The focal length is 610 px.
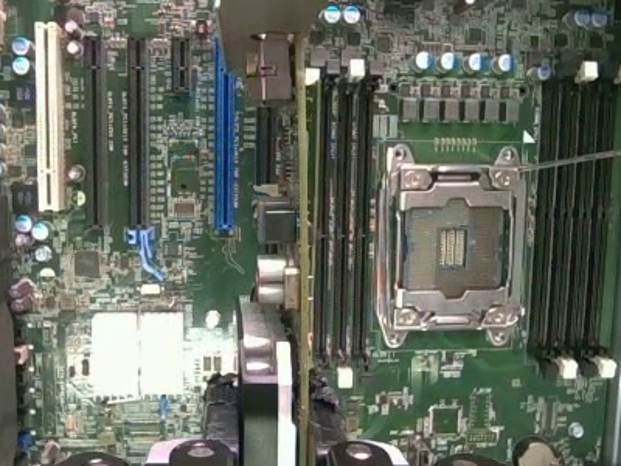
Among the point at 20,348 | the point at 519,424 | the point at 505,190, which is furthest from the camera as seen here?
the point at 519,424

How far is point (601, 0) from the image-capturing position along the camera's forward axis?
319mm

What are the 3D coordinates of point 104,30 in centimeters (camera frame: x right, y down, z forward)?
(-9.7, -9.6, 27.7)

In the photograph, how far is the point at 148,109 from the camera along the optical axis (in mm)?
284

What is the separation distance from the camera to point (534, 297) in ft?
1.078

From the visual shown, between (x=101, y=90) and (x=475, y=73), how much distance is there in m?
0.183

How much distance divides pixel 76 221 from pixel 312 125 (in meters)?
0.123

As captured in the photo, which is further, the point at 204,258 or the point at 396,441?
the point at 396,441

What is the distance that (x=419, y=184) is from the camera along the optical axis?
0.309 meters

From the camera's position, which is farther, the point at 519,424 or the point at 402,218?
the point at 519,424

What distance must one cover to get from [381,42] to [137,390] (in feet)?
0.686

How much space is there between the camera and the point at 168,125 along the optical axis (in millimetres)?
287

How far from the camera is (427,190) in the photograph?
12.21 inches

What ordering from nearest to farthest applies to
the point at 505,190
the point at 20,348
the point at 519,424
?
the point at 20,348 → the point at 505,190 → the point at 519,424

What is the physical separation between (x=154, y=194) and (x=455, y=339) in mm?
171

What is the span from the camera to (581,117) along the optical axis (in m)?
0.322

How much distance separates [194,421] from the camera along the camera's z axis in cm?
30.9

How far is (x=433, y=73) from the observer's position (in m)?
0.307

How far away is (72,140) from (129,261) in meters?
0.064

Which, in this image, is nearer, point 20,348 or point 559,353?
point 20,348

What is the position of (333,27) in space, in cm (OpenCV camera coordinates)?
(1.0, -9.9, 29.6)

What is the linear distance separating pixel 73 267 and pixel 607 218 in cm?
27.1

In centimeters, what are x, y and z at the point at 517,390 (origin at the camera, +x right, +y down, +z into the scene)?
(10.8, 8.3, 33.8)
